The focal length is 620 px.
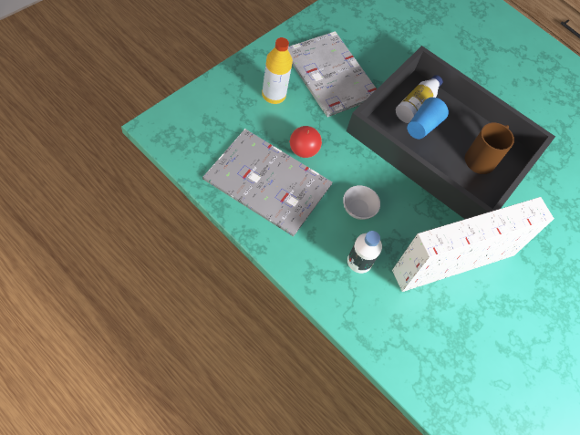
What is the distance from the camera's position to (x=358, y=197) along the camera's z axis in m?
1.43

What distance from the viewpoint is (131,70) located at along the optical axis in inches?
94.79

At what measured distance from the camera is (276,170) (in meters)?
1.43

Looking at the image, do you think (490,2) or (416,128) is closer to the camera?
(416,128)

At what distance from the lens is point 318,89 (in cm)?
155.5

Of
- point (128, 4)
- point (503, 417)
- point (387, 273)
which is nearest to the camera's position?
point (503, 417)

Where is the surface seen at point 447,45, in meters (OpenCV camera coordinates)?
(0.431, -0.472, 1.700)

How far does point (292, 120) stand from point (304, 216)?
0.883 feet

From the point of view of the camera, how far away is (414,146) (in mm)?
1522

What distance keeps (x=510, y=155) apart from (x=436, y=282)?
0.42 m

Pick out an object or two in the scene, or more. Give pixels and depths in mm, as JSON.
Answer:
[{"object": "bottle", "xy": [365, 252], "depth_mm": 1271}, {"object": "book", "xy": [268, 181], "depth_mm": 1416}, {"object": "bowl", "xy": [361, 202], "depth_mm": 1427}, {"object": "mug", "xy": [486, 155], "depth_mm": 1445}]

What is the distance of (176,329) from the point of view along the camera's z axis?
77.07 inches

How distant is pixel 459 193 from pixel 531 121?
296 millimetres

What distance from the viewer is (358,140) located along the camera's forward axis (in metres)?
1.51

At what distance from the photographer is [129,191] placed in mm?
2163

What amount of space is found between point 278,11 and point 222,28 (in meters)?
0.26

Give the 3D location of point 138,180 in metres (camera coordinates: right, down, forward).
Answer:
(-0.536, -0.132, 2.188)

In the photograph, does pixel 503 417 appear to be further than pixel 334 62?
No
